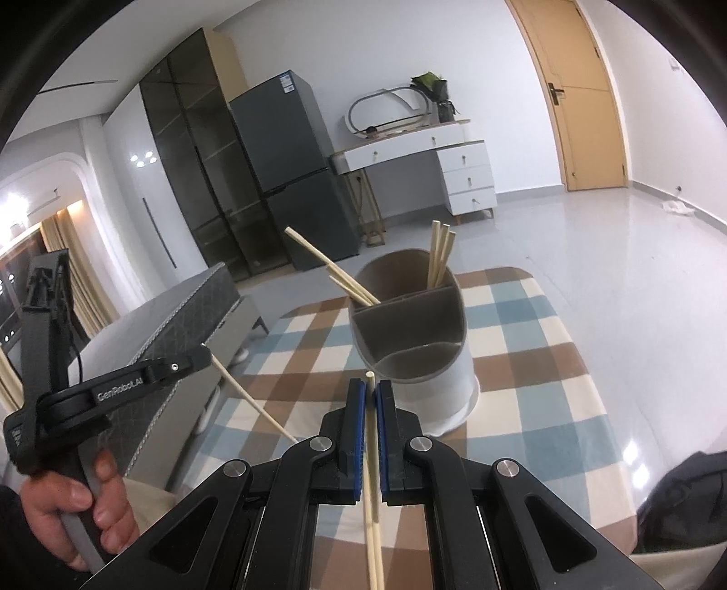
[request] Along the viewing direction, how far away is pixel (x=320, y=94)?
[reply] Approximately 1.68 m.
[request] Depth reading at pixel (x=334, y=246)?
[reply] Approximately 1.90 m.
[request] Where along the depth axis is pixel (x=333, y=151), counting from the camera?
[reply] Approximately 1.88 m.
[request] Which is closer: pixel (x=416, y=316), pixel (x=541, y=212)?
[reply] Pixel (x=416, y=316).
